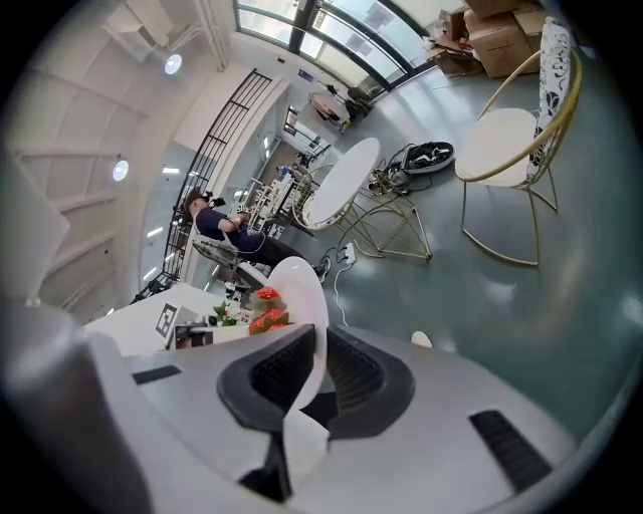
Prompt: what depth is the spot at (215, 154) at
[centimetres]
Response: 356.1 centimetres

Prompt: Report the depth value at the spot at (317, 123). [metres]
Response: 4.061 metres

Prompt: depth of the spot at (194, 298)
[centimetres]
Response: 286.6 centimetres

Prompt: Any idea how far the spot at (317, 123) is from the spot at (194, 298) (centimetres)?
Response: 614.3 centimetres

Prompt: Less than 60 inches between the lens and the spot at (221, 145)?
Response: No

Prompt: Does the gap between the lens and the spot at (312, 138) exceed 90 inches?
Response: Yes

